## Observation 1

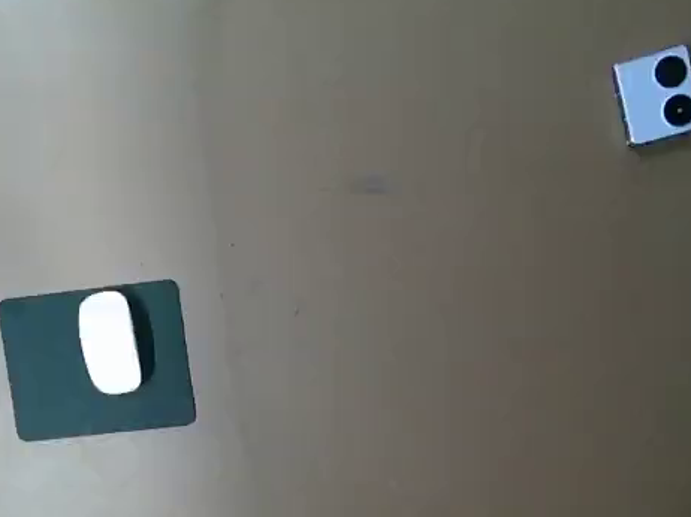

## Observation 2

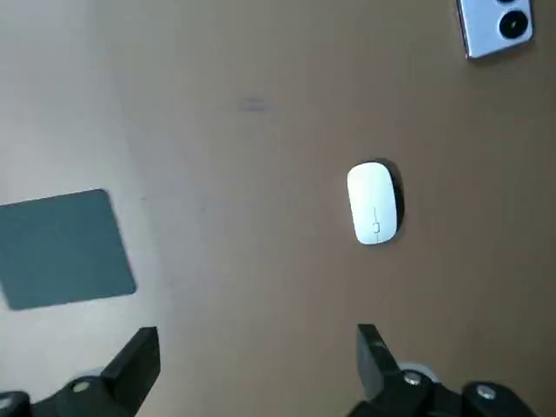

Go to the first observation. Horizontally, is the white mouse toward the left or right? left
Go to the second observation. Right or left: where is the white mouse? right
